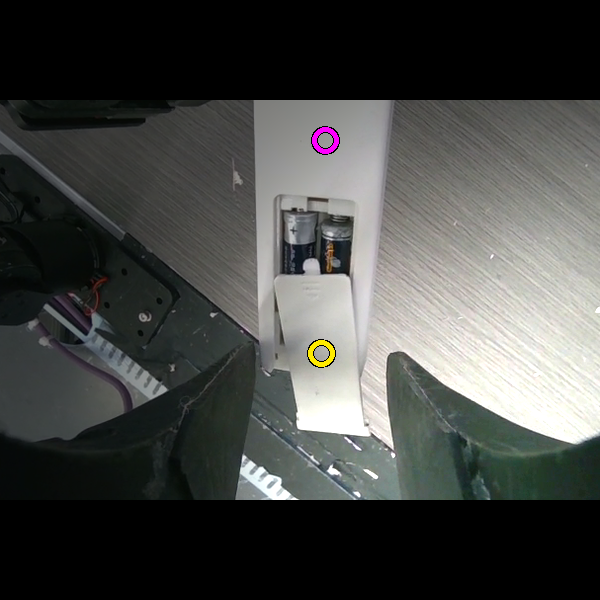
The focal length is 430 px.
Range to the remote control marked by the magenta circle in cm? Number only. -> 11.1
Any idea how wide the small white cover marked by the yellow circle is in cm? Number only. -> 2.4
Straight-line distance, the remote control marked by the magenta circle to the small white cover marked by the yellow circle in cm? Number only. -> 6.4
